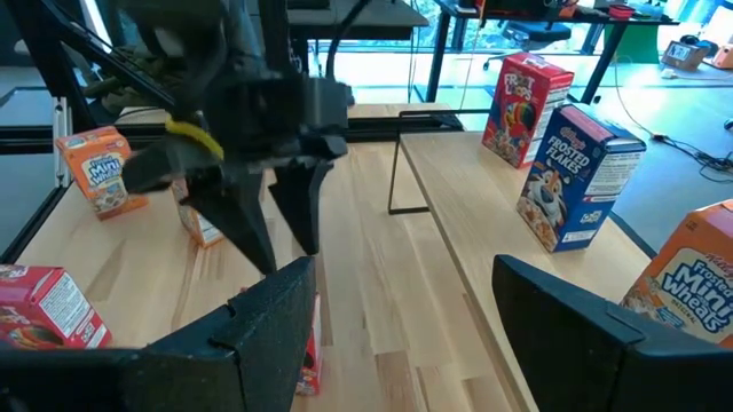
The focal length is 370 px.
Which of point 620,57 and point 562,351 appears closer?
point 562,351

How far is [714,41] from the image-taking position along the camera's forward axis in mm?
4186

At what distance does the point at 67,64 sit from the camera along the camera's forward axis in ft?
1.968

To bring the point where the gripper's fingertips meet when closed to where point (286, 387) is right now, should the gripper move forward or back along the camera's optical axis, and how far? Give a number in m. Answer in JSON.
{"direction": "back", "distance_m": 0.027}

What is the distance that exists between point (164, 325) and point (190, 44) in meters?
0.345

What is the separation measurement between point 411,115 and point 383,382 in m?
0.616

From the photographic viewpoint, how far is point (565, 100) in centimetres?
44.1

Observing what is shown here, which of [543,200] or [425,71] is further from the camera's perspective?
[425,71]

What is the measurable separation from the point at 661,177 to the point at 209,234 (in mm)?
2861

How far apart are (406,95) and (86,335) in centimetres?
283.5

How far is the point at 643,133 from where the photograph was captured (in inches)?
114.31

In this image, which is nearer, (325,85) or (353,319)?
(325,85)

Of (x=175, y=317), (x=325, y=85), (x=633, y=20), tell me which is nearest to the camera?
(x=325, y=85)

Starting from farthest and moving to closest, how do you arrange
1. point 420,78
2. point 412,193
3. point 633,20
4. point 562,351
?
point 420,78, point 633,20, point 412,193, point 562,351

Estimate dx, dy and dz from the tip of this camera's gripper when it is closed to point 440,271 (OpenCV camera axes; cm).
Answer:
(8.5, 7.6, 42.5)

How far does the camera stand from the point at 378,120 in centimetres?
84.6

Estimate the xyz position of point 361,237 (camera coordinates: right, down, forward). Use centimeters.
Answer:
(-1.9, 4.9, 57.6)

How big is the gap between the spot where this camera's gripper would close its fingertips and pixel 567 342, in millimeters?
47

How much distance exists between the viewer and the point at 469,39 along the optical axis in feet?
10.608

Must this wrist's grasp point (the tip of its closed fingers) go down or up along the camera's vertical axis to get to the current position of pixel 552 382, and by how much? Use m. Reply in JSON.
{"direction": "down", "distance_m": 0.018}

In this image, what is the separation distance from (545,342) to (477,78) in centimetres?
372.5

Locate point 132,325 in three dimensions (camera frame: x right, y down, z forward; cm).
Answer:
(-28.5, 14.1, 43.4)

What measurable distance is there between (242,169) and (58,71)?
0.588m

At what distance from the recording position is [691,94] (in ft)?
11.748

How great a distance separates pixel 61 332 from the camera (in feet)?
1.134

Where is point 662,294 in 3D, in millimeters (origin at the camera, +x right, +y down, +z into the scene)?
(206, 63, 262)

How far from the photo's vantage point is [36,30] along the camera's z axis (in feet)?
1.833
